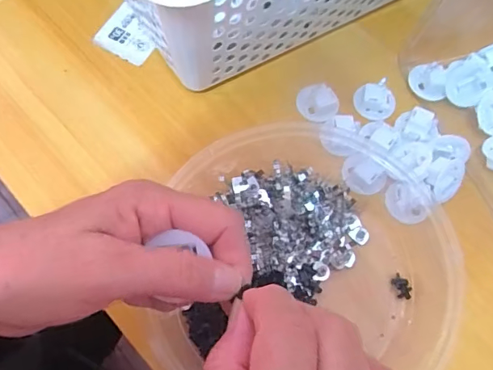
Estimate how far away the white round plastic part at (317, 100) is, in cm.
35.5
